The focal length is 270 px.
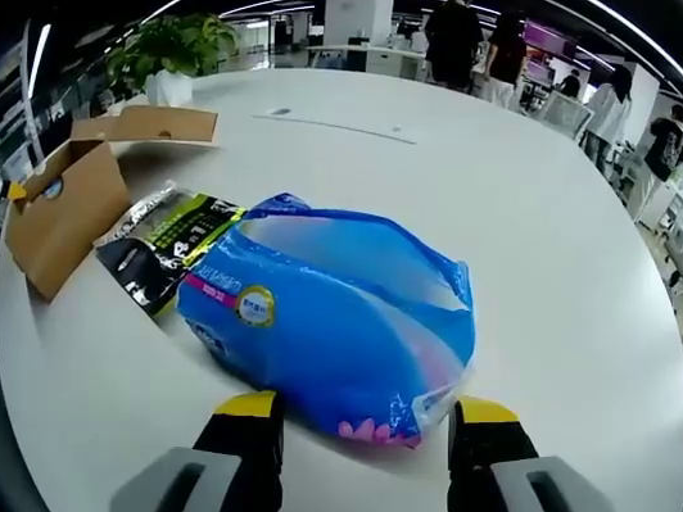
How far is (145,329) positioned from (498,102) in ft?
9.567

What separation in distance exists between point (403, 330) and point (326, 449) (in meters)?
0.074

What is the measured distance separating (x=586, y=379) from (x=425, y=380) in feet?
0.485

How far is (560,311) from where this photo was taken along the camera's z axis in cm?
16.0

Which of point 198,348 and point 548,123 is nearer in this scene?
point 198,348

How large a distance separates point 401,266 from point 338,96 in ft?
1.821

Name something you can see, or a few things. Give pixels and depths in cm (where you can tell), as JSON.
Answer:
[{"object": "table", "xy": [561, 235], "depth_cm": 22.6}, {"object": "soft blue plastic pack", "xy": [331, 325], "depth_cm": 9.7}, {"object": "box", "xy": [60, 202]}]

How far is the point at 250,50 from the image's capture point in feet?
13.661

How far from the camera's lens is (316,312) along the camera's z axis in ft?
0.325

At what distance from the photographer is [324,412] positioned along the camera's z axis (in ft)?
0.331

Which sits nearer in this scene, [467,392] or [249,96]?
[467,392]

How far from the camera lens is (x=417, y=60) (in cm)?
252.7

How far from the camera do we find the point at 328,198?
245 millimetres

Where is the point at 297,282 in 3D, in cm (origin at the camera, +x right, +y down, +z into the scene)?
(-1.7, 1.0, 10.3)

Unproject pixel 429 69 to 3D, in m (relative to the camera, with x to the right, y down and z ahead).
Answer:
(0.847, -1.938, 2.215)

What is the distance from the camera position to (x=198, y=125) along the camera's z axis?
0.283 metres

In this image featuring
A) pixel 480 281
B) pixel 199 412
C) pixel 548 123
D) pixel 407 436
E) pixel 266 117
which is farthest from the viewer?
pixel 548 123

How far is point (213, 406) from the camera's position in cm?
11.9
